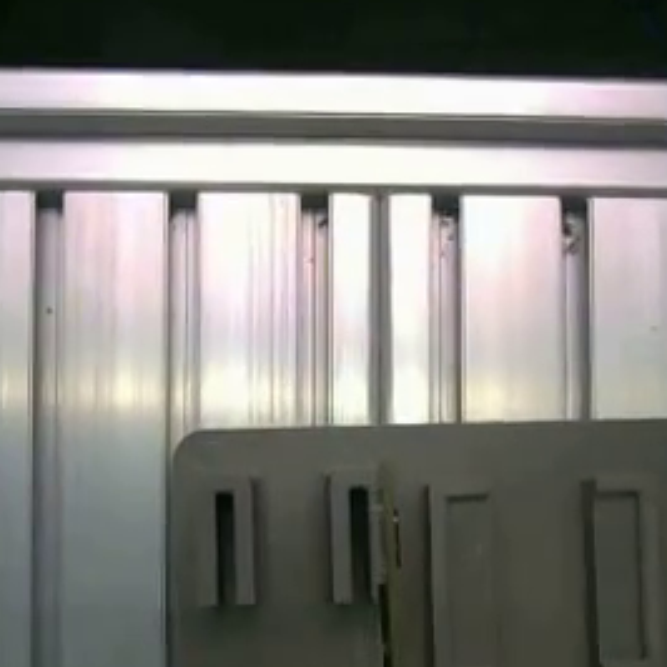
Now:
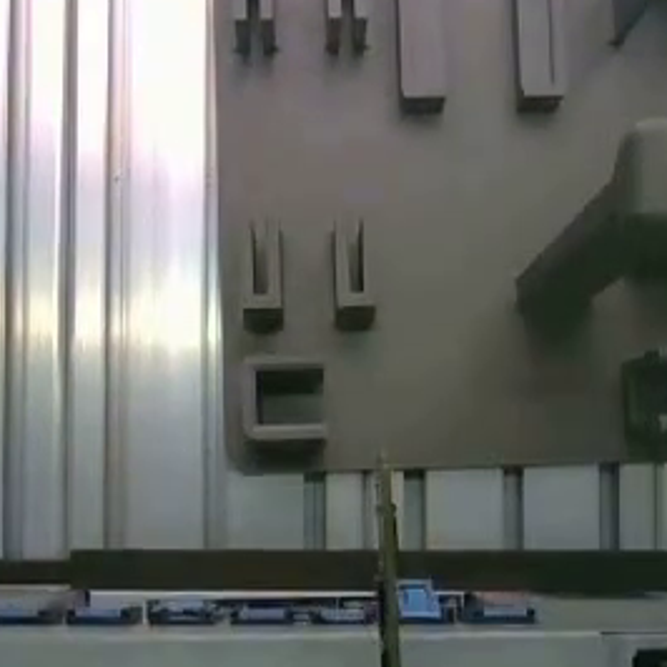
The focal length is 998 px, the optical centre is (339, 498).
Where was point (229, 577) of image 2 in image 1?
out of view
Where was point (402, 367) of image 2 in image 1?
out of view
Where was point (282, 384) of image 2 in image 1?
out of view
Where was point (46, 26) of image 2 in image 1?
out of view
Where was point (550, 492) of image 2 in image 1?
out of view
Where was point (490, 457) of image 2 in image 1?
out of view
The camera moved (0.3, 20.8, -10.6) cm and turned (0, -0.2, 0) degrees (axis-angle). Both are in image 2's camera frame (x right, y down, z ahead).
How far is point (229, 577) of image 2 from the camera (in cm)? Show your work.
Match in image 1: out of view, so can't triangulate
Depth ≈ 38.2 cm
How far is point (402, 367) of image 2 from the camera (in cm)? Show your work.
Match in image 1: out of view, so can't triangulate
Depth ≈ 39.2 cm
